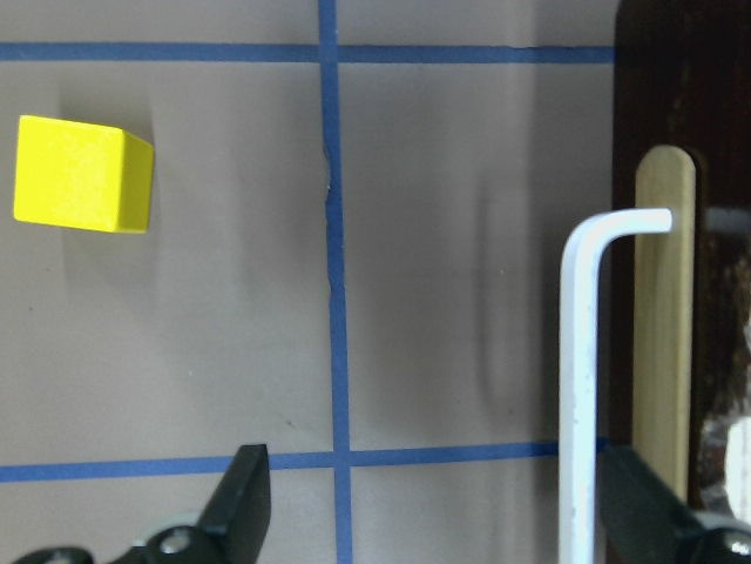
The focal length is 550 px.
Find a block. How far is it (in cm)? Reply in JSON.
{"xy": [82, 176], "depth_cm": 26.5}
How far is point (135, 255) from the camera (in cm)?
32.1
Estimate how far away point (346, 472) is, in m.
0.346
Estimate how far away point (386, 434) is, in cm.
34.5
